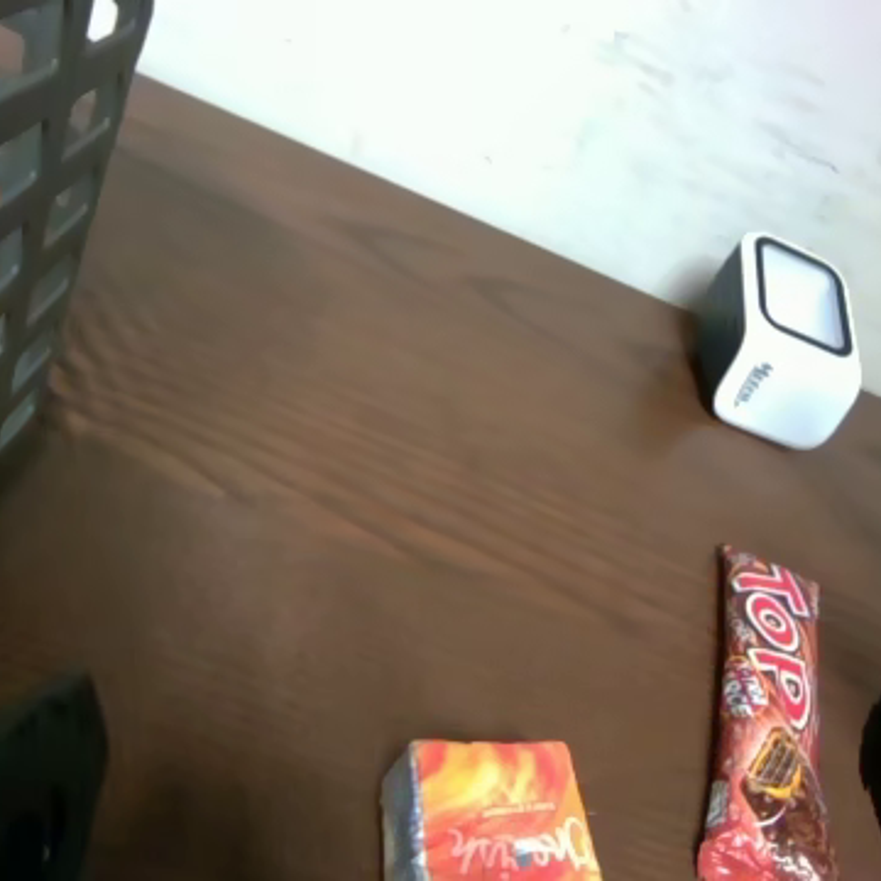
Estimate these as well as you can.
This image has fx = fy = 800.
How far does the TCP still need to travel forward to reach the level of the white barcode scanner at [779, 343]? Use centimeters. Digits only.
37.9

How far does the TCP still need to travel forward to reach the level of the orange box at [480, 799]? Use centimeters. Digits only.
8.0

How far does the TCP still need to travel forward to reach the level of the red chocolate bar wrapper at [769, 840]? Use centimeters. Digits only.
10.9

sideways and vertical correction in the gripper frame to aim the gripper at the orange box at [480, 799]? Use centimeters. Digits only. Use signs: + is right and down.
(0.2, 11.0)

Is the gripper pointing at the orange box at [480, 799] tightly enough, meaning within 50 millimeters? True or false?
False

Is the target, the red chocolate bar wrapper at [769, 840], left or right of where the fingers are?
right

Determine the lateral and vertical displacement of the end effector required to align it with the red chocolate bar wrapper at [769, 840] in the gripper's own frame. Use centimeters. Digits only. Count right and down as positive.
(9.9, 16.6)

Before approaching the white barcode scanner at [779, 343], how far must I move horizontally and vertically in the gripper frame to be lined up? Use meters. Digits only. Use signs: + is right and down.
(0.180, 0.083)

